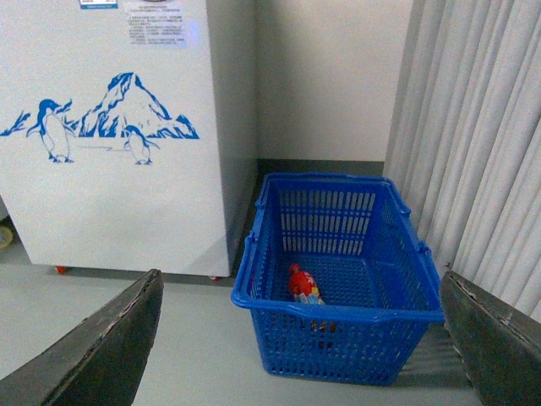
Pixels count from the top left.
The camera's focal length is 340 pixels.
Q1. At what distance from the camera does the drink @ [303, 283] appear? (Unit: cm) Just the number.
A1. 77.6

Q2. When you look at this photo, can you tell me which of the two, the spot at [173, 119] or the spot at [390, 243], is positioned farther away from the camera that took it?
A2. spot at [390, 243]

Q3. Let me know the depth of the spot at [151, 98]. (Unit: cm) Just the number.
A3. 57.7

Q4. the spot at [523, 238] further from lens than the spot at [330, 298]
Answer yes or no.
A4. No.

